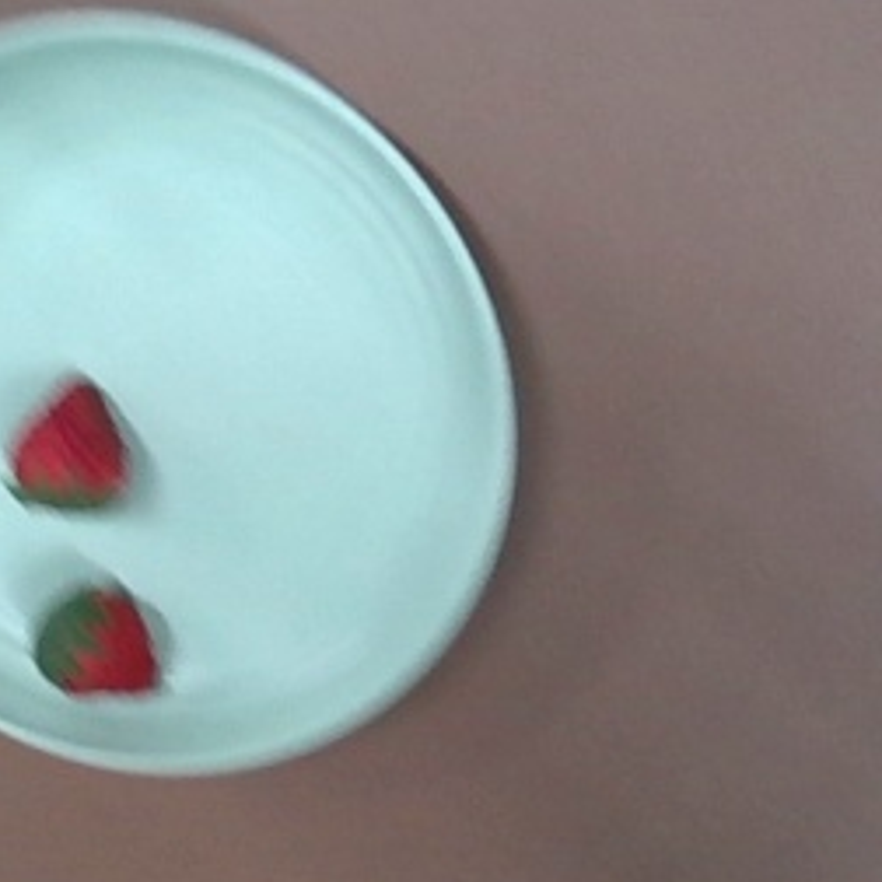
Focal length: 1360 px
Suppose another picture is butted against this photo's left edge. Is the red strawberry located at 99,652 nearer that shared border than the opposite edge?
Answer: Yes.
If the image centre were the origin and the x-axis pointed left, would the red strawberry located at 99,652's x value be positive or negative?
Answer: Positive.
